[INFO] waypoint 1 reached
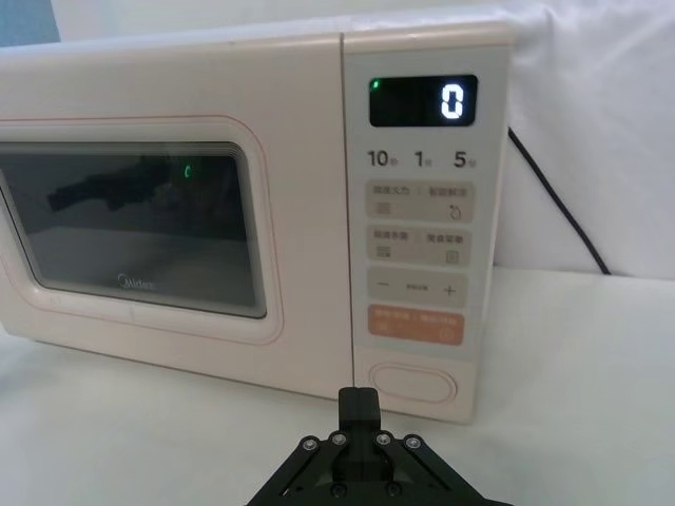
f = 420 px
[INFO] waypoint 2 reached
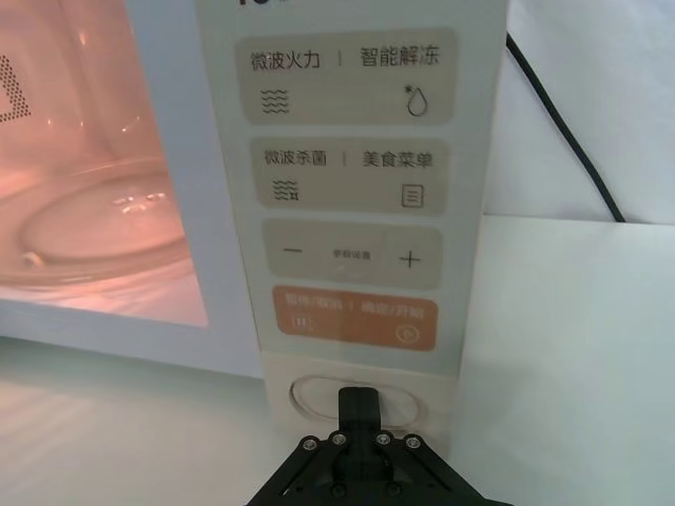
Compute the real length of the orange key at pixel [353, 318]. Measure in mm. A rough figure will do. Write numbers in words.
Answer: fifty-nine millimetres
